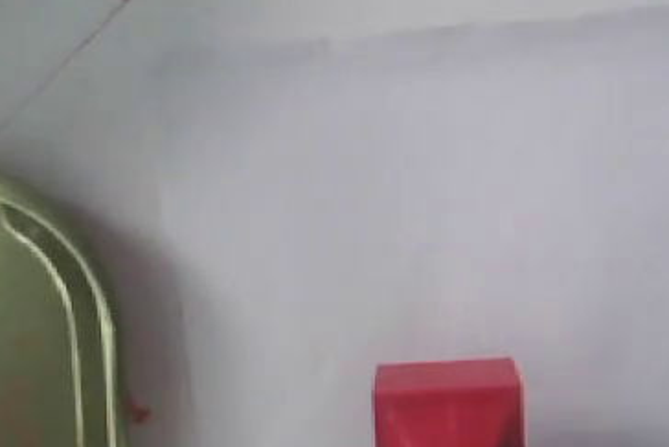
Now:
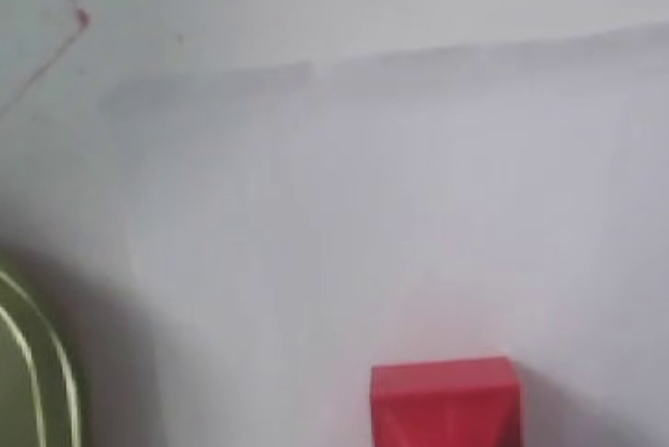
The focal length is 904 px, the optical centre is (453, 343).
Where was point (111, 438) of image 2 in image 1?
[139, 379]
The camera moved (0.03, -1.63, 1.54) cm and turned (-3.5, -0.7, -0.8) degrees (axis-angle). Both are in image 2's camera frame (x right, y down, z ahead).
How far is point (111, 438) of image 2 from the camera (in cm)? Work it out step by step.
Same point in image 1: (139, 379)
Lens distortion: small
Without the rotation = (139, 379) rotated by (3.5, 0.7, 0.8) degrees = (151, 319)
Shift in y = 319 - 438 = -119 px
Pixels from centre = 319 - 343 = -24 px
Depth = (focal length * move down - pixels from centre * move ahead) / shift = (904 * (-1.63) - (-24) * 1.54) / (-119) = (-1473.52 - (-36.96)) / (-119) = -1436.56 / (-119) = 12.1 cm
